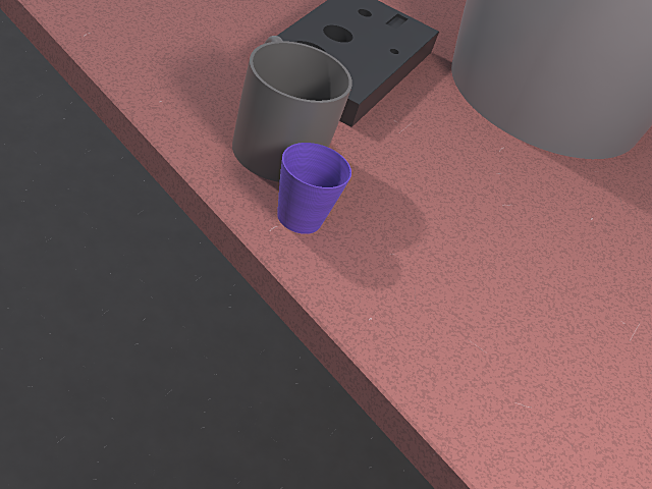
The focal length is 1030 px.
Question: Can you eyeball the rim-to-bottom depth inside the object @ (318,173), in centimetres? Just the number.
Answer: 5.0

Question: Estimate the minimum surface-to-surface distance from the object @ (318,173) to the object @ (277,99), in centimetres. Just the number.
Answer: 1.3

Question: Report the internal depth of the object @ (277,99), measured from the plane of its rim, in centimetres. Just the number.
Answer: 7.8

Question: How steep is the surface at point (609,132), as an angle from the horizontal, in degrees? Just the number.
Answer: 82

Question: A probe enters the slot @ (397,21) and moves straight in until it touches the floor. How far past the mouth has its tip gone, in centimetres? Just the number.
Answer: 0.3

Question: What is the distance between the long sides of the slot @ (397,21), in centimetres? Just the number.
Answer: 1.2

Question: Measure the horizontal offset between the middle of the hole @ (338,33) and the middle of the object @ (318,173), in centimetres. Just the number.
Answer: 24.7

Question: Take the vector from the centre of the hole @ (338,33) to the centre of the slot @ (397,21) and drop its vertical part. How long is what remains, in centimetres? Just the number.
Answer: 7.9

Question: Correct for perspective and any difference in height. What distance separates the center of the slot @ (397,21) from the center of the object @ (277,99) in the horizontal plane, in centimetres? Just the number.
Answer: 24.5

